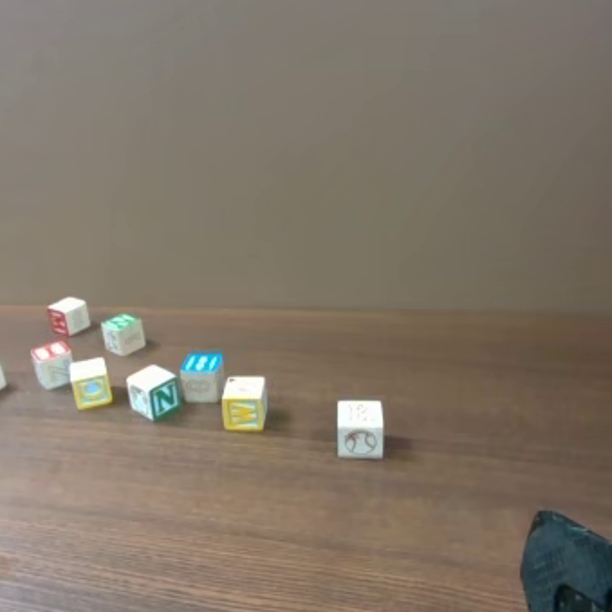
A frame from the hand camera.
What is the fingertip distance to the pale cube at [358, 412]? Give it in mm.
Around 318 mm.
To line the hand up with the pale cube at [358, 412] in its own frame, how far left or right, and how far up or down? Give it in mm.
78 mm right and 151 mm down.
